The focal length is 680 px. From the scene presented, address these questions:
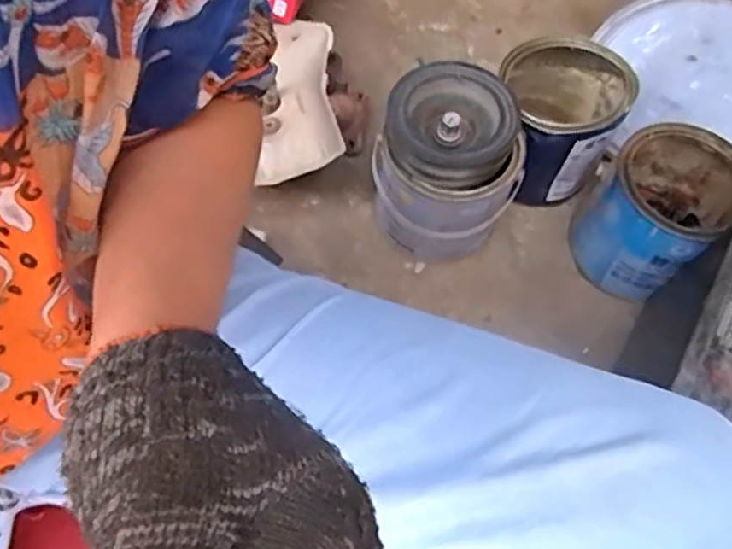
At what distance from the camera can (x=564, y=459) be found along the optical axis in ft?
1.09

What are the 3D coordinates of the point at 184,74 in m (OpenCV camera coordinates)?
(-0.074, -0.082, 0.270)

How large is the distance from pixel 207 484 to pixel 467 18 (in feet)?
3.52

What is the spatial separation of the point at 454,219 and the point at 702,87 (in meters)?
0.45

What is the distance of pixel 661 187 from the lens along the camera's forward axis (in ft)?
2.93

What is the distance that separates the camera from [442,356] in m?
0.39

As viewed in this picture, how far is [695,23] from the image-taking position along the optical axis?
3.158 ft

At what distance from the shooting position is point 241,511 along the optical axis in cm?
16.5

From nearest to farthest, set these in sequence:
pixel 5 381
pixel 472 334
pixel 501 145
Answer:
1. pixel 5 381
2. pixel 472 334
3. pixel 501 145

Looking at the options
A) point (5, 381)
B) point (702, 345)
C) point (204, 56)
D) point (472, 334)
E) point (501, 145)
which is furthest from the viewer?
point (501, 145)

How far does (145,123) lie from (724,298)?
1.817 feet

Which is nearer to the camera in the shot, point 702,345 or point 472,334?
point 472,334

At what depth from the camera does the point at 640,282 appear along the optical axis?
2.703 feet

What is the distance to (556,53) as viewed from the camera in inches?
34.82

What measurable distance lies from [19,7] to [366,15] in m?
0.94

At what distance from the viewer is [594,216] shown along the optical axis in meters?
0.82

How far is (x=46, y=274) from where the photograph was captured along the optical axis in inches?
10.29

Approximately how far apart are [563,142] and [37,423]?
642 mm

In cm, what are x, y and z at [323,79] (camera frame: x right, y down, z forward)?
(-5.7, -25.3, 86.8)

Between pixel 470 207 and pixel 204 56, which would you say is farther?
pixel 470 207

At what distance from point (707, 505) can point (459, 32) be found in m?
0.90

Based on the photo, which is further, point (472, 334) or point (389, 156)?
point (389, 156)

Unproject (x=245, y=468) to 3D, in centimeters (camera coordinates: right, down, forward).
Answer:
(-3.0, 4.8, 16.8)
